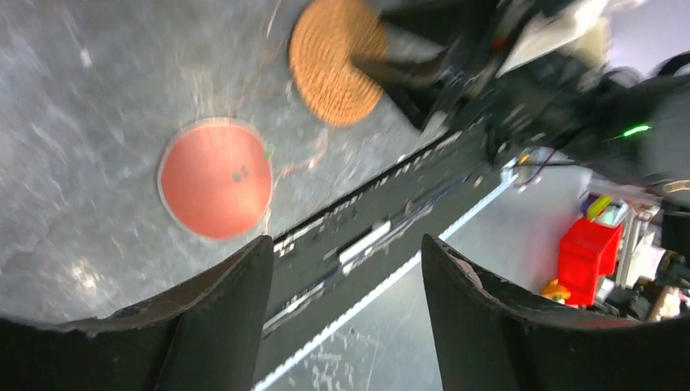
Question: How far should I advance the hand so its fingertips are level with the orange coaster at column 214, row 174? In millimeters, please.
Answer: 87mm

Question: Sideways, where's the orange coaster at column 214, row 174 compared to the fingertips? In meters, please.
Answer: left: 0.092m

